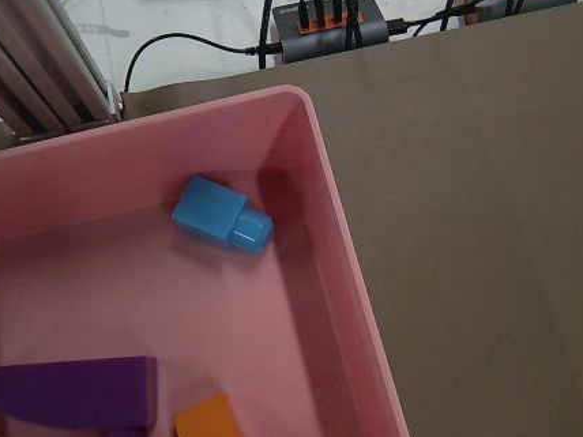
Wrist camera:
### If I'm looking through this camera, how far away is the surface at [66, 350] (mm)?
394 millimetres, roughly.

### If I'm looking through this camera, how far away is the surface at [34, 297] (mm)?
404 millimetres, roughly.

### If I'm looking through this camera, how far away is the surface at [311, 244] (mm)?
411 millimetres, roughly.

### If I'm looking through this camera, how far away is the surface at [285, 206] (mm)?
420 millimetres, roughly.

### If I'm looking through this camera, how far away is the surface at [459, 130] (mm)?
438 millimetres, roughly.

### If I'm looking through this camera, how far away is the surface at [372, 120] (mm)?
441 millimetres, roughly.

